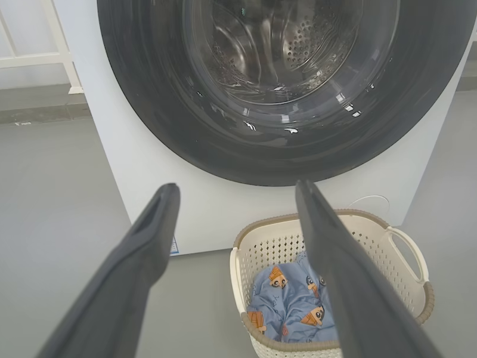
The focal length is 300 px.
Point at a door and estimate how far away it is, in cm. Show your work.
Pixel: (151, 96)
Endpoints: (108, 58), (461, 58)
Size in pixels = 461 - 108 = 353 px
Actual size ~ 46.3 cm
Depth = focal length * actual size / size in pixels = 300 * 46.3 / 353 = 39.3 cm
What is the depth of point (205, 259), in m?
0.627
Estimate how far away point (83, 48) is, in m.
0.364
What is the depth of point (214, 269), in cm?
60.6
